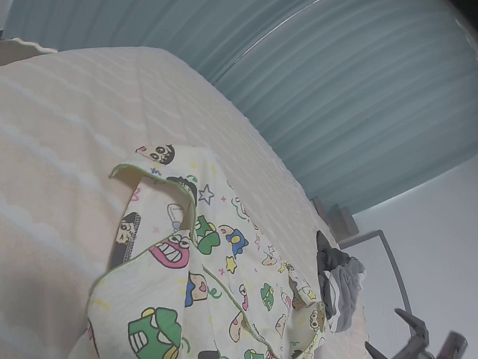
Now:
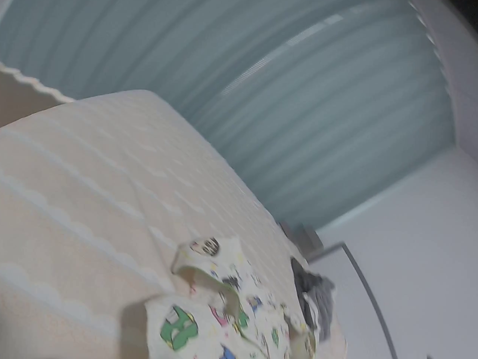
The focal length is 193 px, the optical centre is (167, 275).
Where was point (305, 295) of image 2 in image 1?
[327, 272]
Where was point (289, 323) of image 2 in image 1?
[294, 289]
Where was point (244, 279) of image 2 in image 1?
[217, 199]
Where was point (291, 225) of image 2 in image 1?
[325, 205]
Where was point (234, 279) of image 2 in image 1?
[186, 180]
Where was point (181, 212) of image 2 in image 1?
[150, 133]
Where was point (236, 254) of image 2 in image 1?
[201, 167]
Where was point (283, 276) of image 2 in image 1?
[301, 244]
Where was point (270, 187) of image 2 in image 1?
[301, 159]
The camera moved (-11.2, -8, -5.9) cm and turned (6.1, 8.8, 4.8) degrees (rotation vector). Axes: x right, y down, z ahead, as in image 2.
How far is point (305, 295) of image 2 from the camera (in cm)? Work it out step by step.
Match in image 1: (327, 272)
Lens distortion: too large to triangulate
Estimated depth ≈ 75.2 cm
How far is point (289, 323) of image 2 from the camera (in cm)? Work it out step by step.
Match in image 1: (294, 289)
Lens distortion: too large to triangulate
Estimated depth ≈ 48.0 cm
